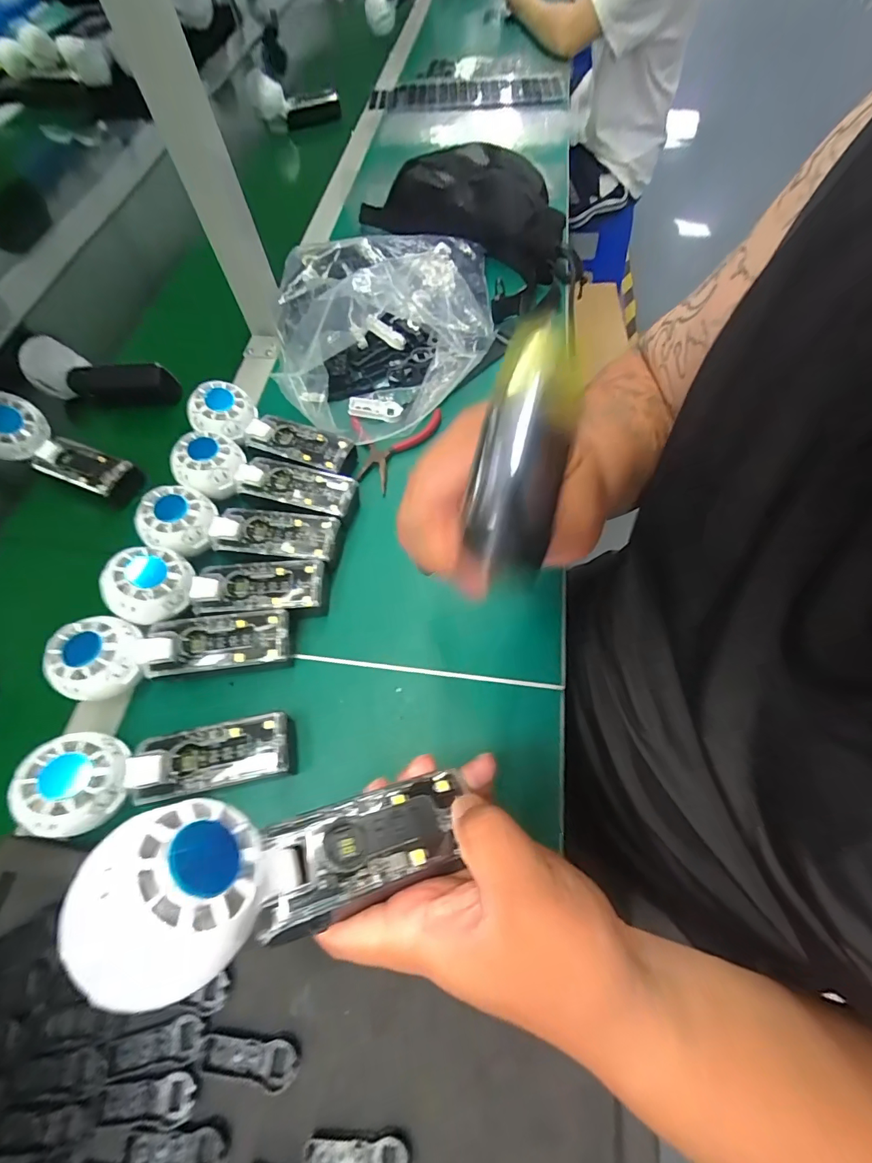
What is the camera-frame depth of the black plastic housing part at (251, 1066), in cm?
25.5
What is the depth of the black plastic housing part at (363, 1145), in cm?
23.5
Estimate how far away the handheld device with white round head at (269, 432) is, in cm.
44.8
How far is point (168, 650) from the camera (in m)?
0.33
